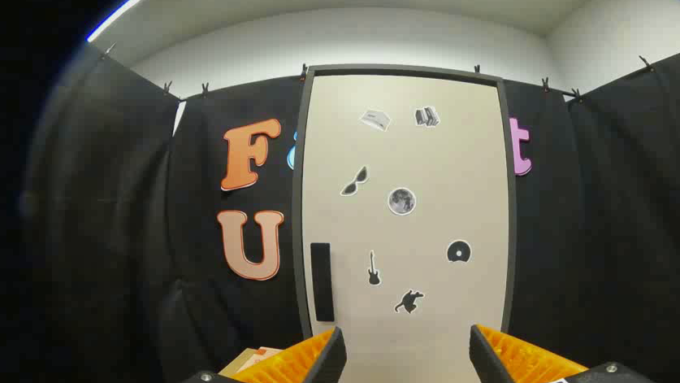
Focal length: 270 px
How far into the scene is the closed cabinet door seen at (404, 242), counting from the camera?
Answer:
392 mm
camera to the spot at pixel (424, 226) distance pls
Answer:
393 mm
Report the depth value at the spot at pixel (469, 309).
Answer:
364 mm
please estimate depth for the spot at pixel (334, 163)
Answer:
424 mm
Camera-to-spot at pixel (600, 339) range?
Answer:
517 mm
